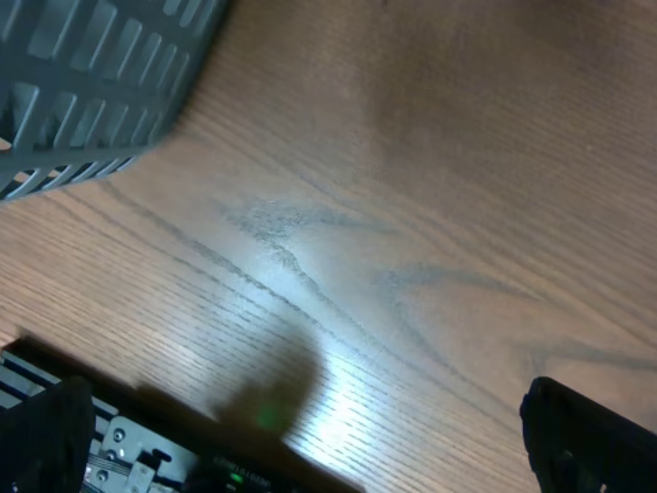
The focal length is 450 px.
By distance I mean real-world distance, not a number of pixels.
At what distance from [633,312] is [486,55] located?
0.639 feet

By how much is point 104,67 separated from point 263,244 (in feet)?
0.524

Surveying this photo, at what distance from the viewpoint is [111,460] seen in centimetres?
31.6

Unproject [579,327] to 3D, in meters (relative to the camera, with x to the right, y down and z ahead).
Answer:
(0.169, 0.055, 0.309)

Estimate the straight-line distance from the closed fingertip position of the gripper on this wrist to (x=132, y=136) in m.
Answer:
0.213

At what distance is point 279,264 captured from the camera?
12.45 inches

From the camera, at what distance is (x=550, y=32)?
280 millimetres

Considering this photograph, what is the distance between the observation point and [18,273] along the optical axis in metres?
0.331

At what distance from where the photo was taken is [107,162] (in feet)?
0.806

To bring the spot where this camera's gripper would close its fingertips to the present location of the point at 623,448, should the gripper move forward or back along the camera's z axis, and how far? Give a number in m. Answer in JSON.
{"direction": "back", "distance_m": 0.027}

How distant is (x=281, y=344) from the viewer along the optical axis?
1.071 feet

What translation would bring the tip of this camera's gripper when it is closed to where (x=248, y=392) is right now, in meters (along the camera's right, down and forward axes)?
(-0.055, 0.077, 0.240)

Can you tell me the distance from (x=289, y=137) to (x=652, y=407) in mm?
309

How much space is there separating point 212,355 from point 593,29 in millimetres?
333

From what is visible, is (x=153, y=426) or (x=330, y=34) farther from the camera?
(x=153, y=426)

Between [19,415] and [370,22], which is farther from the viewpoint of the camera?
[370,22]

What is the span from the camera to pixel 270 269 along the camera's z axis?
31.7 centimetres

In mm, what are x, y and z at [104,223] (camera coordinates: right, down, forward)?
(-166, -17, 320)

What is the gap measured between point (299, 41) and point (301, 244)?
13.5 cm

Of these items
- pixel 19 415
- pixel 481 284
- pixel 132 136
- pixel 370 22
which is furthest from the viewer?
pixel 481 284

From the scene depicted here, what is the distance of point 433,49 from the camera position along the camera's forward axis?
0.937ft

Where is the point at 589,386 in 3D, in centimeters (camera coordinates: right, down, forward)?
(18.0, 9.7, 31.5)

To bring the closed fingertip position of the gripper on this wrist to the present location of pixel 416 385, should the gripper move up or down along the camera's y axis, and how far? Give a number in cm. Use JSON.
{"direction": "down", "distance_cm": 6.6}

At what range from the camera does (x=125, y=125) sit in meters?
0.235

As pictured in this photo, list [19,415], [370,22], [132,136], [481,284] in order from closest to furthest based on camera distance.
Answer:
[19,415]
[132,136]
[370,22]
[481,284]

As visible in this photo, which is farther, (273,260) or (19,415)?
(273,260)

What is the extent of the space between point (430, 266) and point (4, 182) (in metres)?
0.246
